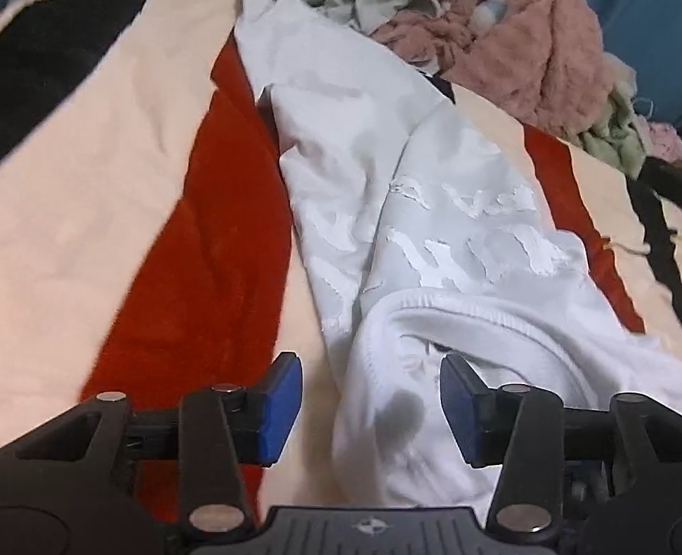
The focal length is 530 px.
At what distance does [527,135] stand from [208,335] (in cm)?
58.1

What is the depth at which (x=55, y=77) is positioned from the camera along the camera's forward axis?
31.1cm

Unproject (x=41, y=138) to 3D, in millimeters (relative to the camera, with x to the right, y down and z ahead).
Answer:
(-186, -81, 276)

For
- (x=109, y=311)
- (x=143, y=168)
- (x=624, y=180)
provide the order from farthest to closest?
(x=624, y=180) → (x=143, y=168) → (x=109, y=311)

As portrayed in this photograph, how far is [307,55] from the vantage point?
0.52m

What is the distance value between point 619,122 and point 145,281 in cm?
150.0

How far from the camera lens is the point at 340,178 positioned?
0.38 metres

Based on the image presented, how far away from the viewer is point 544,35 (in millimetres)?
1079

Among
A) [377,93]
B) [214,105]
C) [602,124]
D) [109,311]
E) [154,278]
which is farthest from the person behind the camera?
[602,124]

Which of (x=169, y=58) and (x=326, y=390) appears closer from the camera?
(x=326, y=390)

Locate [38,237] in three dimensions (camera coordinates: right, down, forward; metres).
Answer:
(-0.153, -0.017, 0.231)

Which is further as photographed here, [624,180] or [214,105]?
[624,180]

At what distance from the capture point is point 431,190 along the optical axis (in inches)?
14.26

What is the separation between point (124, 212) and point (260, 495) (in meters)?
0.17

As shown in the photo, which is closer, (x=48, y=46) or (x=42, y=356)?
(x=42, y=356)

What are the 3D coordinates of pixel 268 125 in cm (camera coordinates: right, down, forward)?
(-6.0, -12.3, 41.2)

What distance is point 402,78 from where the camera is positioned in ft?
1.85

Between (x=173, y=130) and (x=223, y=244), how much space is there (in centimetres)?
10.7

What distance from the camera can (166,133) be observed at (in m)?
0.34

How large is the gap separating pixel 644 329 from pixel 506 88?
0.79 meters

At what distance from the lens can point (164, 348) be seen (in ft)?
0.76

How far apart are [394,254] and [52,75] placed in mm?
268

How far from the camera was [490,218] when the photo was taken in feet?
1.14
